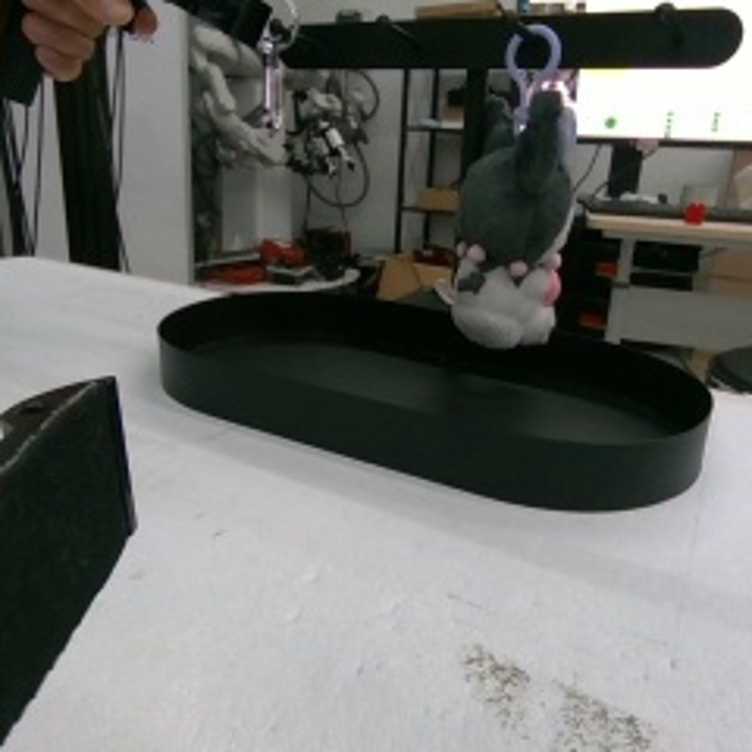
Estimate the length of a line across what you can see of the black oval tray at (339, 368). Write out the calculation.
Actual size ≈ 25.1 cm
Edge pixels: (162, 343), (699, 451)
Apparent size = √((699 - 162)² + (451 - 343)²) = 548 px
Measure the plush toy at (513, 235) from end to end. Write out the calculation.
Actual size ≈ 11.0 cm
Edge pixels: (505, 347), (522, 128)
Apparent size = √((522 - 505)² + (347 - 128)²) = 220 px
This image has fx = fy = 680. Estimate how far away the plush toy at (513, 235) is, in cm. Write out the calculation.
Depth = focal length × actual size / apparent size = 680 × 11.0 / 220 = 34.0 cm
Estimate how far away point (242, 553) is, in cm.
22.8
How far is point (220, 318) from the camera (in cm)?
43.9
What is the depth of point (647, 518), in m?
0.26
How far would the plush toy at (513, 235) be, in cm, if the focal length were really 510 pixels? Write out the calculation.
Depth = focal length × actual size / apparent size = 510 × 11.0 / 220 = 25.5 cm
